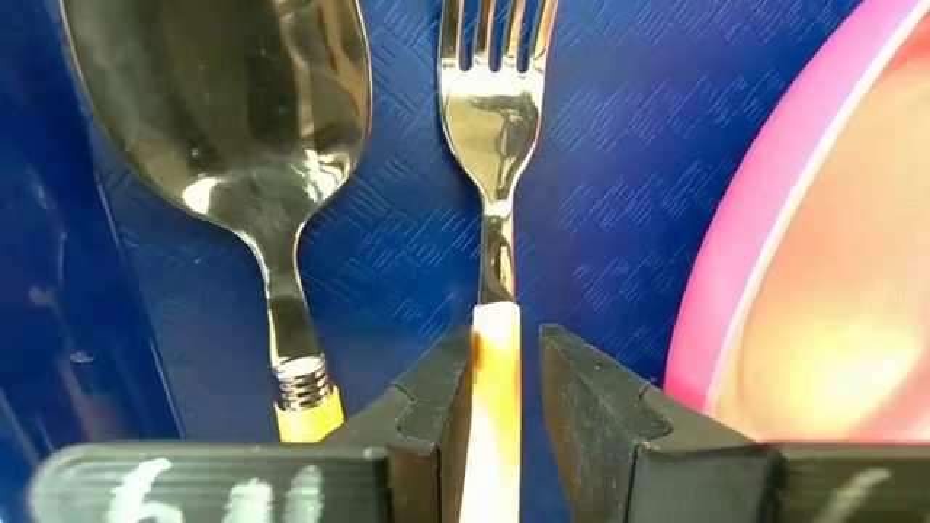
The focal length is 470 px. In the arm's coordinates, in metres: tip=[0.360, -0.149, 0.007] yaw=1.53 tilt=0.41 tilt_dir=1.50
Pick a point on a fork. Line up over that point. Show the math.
Fork: pixel (491, 89)
Going straight down, the gripper lands at: (511, 347)
Gap right in the picture ≈ -0.001 m
Gap up in the picture ≈ 0.057 m
Picture right, in the arm's axes = (cos(yaw), sin(yaw)) = (cos(1.53), sin(1.53)) = (0.041, 0.999)
Picture up, in the arm's axes = (-sin(yaw), cos(yaw)) = (-0.999, 0.041)
Move = gap right × picture right + gap up × picture up = -0.001 × (0.041, 0.999) + 0.057 × (-0.999, 0.041) = (-0.057, 0.001) m
New position = tip + move = (0.360, -0.149) + (-0.057, 0.001) = (0.303, -0.148) m
Length of the move = √((-0.057)² + 0.001²) = 0.057 m
Lined up to begin with (within 0.02 m)? 0.057 ≥ 0.02, so no
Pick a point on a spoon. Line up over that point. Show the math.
Spoon: pixel (227, 80)
Going straight down, the gripper lands at: (511, 347)
Gap right in the picture ≈ -0.050 m
Gap up in the picture ≈ 0.059 m
Picture right, in the arm's axes = (cos(yaw), sin(yaw)) = (cos(1.53), sin(1.53)) = (0.041, 0.999)
Picture up, in the arm's axes = (-sin(yaw), cos(yaw)) = (-0.999, 0.041)
Move = gap right × picture right + gap up × picture up = -0.050 × (0.041, 0.999) + 0.059 × (-0.999, 0.041) = (-0.061, -0.048) m
New position = tip + move = (0.360, -0.149) + (-0.061, -0.048) = (0.299, -0.197) m
Length of the move = √((-0.061)² + (-0.048)²) = 0.078 m
Lined up to begin with (within 0.02 m)? 0.078 ≥ 0.02, so no
